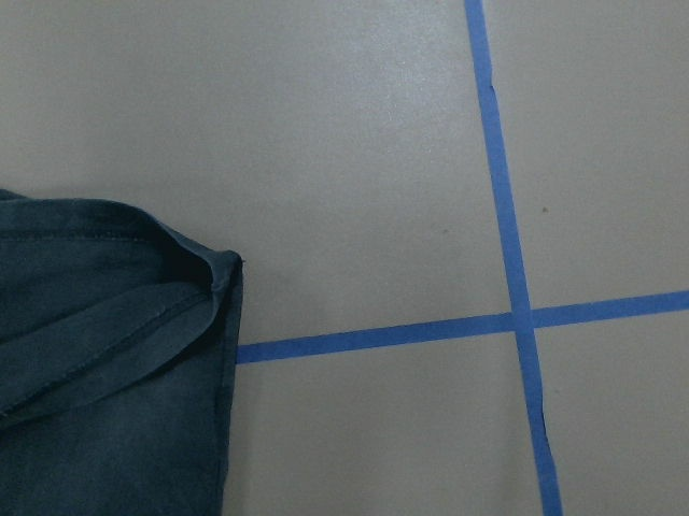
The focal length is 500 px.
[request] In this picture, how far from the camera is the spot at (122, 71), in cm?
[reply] Close to 28.4 cm.
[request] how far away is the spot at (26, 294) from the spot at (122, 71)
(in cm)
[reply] Close to 13.4 cm.
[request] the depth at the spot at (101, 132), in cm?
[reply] That's 28.0 cm.
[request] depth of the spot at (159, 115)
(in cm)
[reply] That's 28.1 cm.
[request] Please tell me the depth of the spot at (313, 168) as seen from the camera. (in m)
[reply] Approximately 0.275 m.
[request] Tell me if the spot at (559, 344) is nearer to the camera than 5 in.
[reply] No
